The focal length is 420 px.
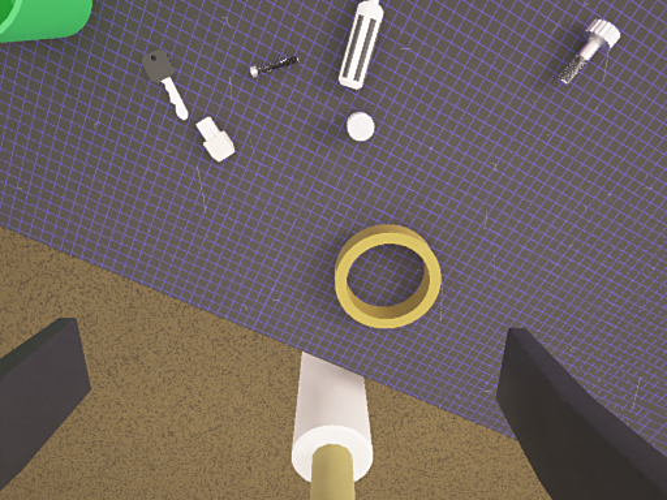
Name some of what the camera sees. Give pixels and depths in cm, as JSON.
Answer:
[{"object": "plug", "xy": [215, 139], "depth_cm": 34.4}, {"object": "key", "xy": [164, 74], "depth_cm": 33.5}, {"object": "cap", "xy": [360, 126], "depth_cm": 32.7}, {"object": "screwdriver", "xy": [361, 44], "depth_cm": 31.3}, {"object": "bolt", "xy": [272, 67], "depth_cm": 33.0}]

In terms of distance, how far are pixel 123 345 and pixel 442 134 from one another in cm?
110.9

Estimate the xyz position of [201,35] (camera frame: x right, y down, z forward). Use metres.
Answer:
(-0.103, -0.168, 0.328)

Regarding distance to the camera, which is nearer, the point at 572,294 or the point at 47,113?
the point at 47,113

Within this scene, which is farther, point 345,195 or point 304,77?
point 345,195

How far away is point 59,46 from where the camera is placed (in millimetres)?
329

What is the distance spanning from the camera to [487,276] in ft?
1.328

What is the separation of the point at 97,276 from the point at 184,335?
0.883ft

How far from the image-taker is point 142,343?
3.793 ft

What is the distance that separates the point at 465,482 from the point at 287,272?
50.90 inches

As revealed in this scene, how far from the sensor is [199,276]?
15.83 inches

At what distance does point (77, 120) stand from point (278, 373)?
96.5cm

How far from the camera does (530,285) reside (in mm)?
409

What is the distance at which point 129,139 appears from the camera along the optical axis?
14.00 inches

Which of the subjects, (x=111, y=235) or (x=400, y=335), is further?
(x=400, y=335)

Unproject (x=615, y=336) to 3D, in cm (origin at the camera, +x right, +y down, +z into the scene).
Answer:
(29.0, 8.9, 43.0)

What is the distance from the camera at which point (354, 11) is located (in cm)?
32.2

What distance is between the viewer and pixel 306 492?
4.486 ft
